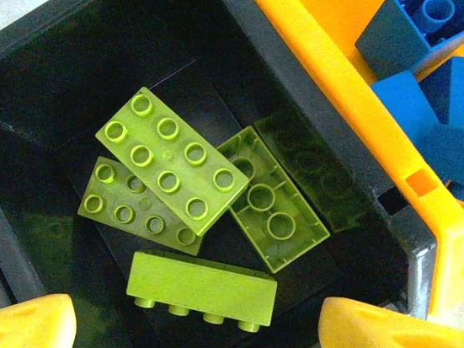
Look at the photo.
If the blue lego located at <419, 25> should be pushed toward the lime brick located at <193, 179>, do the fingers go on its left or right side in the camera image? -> right
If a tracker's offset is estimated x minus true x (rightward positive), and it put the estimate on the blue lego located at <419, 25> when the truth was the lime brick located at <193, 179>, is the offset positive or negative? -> positive
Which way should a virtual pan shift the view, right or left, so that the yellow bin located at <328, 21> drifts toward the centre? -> right
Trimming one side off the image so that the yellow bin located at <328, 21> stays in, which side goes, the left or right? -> left
